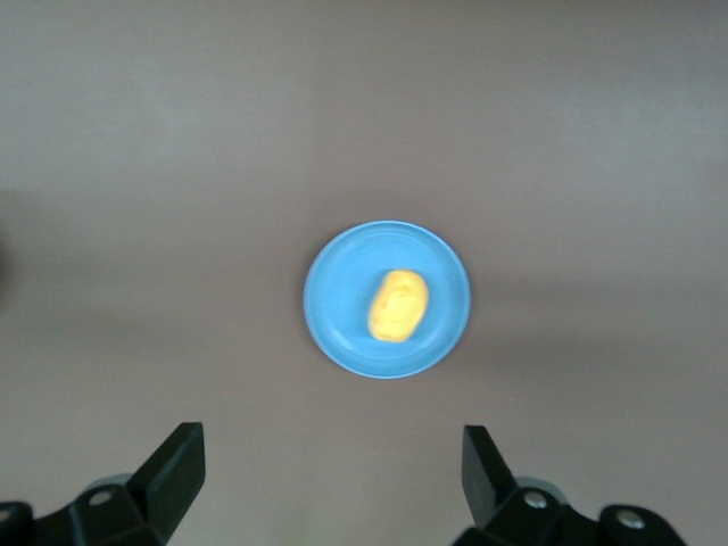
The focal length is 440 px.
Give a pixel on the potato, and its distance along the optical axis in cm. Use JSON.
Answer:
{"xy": [398, 306], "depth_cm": 50.6}

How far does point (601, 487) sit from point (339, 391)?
0.39 metres

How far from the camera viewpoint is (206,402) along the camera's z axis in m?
0.58

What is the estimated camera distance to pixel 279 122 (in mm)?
513

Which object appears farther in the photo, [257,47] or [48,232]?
[48,232]

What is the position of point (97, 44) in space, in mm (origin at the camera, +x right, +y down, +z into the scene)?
(-306, -261, 495)

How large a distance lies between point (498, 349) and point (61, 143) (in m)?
0.59

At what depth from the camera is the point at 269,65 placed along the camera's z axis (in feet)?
1.64

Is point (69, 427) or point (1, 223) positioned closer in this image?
point (1, 223)

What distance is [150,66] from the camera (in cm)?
50.0

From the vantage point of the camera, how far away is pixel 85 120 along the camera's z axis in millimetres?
511

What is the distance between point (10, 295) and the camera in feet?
1.82

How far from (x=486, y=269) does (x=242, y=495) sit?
17.99 inches

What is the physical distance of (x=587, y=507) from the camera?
619 millimetres

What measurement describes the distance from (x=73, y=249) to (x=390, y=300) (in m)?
0.40

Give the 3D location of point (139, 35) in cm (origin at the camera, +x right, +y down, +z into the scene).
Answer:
(-25.8, -27.1, 49.3)

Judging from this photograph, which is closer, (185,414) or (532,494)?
(532,494)

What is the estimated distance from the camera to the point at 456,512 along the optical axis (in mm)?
620
